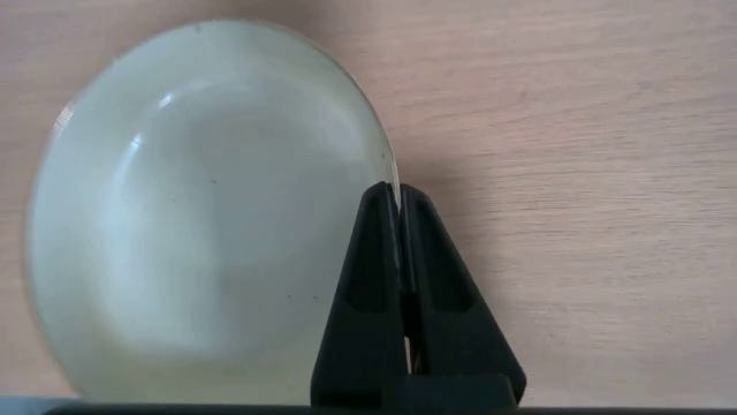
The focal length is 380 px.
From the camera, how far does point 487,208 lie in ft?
0.513

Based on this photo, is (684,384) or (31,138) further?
(31,138)

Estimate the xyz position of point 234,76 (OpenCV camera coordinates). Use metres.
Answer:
(-0.056, -0.055, 0.155)

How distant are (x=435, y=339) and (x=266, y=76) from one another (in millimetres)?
125

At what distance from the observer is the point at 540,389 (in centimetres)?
14.8

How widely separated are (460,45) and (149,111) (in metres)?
0.137

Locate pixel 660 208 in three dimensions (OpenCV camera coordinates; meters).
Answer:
(0.115, 0.000, 0.148)

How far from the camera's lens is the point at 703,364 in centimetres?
13.9

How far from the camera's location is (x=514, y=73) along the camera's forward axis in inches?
6.32

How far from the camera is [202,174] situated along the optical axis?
0.164 m

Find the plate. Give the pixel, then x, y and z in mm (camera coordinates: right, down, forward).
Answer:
[207,208], at (-70, 0, 164)

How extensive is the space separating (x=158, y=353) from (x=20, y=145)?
138mm

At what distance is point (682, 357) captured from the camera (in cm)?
14.0

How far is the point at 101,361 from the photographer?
0.483ft

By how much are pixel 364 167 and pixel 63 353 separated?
0.444ft

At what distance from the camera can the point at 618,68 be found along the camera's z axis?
0.516ft
